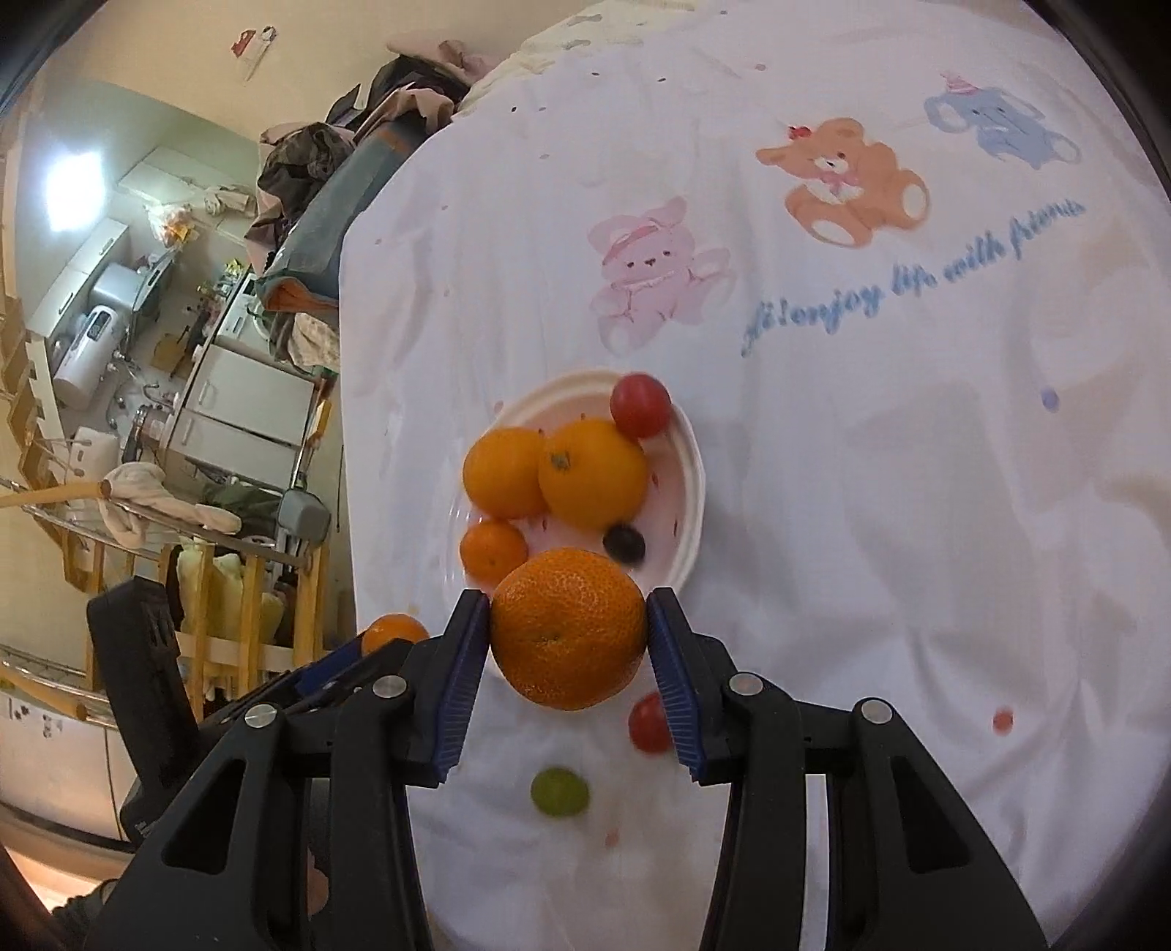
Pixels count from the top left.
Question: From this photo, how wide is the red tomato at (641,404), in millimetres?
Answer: 32 millimetres

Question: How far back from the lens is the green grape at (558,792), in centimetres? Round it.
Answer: 20 centimetres

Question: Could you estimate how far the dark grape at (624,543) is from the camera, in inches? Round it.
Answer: 9 inches

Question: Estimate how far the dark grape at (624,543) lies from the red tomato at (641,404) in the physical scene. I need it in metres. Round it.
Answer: 0.07 metres

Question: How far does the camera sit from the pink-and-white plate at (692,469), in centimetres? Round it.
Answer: 22 centimetres

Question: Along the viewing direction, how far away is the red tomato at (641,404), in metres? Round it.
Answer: 0.22 metres

